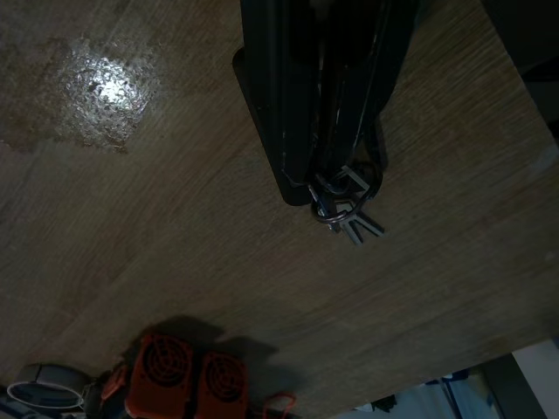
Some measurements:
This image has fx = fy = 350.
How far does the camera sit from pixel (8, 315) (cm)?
~33.9 cm

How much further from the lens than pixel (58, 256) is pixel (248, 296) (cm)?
~4.9 cm

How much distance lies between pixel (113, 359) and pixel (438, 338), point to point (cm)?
~39.0 cm

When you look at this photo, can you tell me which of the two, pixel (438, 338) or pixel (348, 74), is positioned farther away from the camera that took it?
pixel (438, 338)

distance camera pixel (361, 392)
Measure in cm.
~52.3 cm

